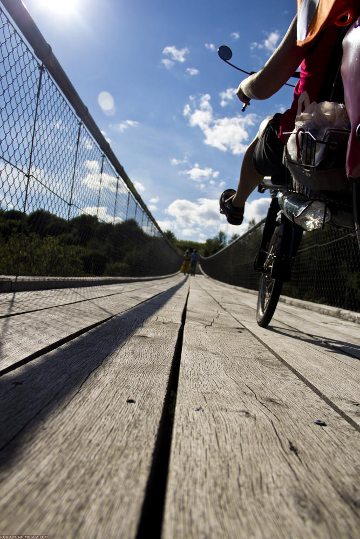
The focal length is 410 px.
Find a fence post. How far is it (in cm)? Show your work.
Pixel: (29, 168)
Endpoints: (16, 275), (42, 63)
Size in the image = √((42 - 16)² + (275 - 63)²) = 214 px
Actual size ≈ 133.4 cm
Depth = focal length × actual size / size in the image = 410 × 133.4 / 214 = 255.6 cm
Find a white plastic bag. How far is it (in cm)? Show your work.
Pixel: (316, 128)
Endpoints: (292, 160), (333, 102)
Size in the image = √((333 - 292)² + (160 - 102)²) = 71 px
Actual size ≈ 20.5 cm
Depth = focal length × actual size / size in the image = 410 × 20.5 / 71 = 118.4 cm
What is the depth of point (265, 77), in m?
1.47
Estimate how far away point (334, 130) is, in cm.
114.1
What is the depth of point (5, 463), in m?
0.68
